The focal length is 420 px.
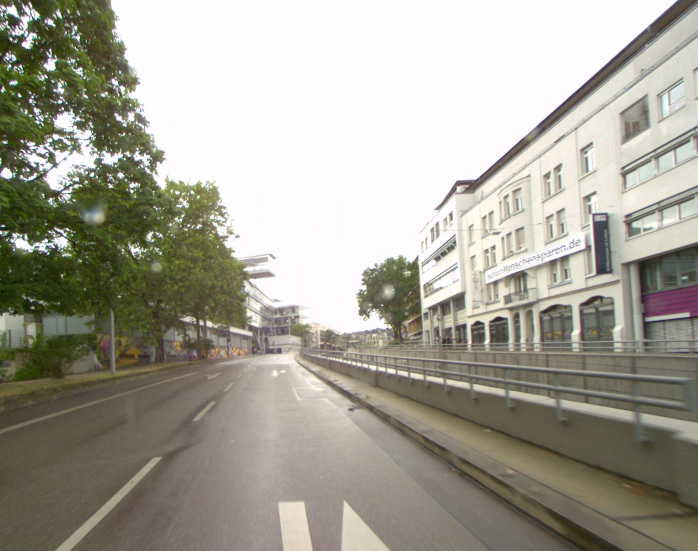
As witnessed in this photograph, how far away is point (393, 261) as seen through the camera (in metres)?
83.7

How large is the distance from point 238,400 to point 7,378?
68.5ft

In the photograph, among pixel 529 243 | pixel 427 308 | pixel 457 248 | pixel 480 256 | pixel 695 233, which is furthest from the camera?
pixel 427 308

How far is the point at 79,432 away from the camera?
7554mm

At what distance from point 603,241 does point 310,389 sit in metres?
24.8

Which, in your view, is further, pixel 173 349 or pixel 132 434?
pixel 173 349

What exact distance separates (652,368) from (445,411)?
917cm

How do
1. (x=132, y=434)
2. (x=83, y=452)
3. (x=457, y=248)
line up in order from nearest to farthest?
1. (x=83, y=452)
2. (x=132, y=434)
3. (x=457, y=248)

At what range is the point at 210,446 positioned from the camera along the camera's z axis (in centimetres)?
649

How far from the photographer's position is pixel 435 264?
6105 centimetres

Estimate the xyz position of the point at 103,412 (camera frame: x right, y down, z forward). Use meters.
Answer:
(-6.89, 3.73, 10.17)

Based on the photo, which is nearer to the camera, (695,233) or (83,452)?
(83,452)

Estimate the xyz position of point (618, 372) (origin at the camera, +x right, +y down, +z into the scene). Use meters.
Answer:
(8.47, 3.32, 15.11)

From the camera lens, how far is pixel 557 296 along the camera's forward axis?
3657 cm

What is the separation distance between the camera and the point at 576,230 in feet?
115

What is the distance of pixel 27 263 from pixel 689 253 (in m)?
36.0

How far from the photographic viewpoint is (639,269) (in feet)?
99.8

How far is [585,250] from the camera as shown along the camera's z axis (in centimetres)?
3405

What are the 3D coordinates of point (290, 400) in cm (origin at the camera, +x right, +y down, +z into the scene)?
(-177, 368, 1184)

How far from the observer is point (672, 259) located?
3094cm

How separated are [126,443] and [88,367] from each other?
2863 cm

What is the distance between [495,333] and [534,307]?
7.18m

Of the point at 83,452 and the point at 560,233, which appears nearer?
the point at 83,452
